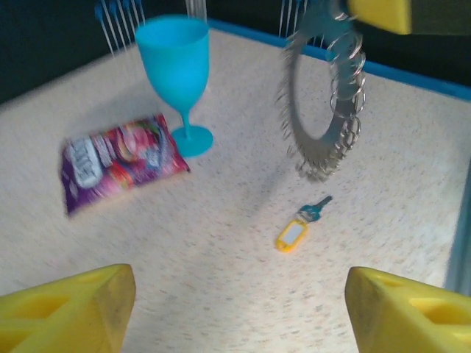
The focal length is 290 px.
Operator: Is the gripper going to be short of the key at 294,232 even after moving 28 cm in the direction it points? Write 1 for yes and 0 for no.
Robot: 0
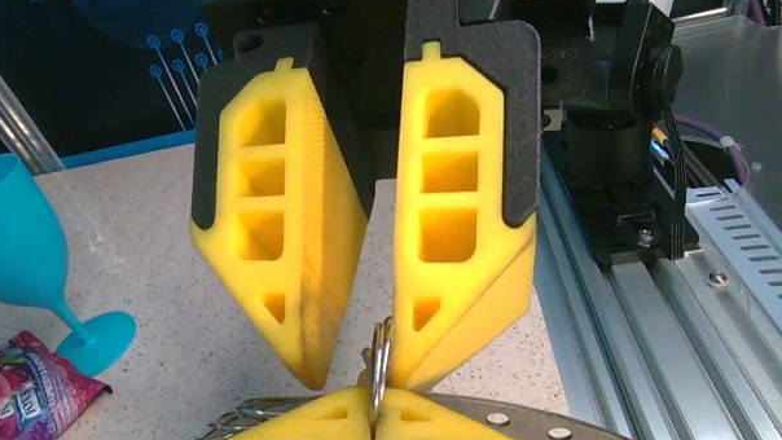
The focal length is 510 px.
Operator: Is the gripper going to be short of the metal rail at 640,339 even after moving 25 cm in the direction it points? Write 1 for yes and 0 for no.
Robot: 0
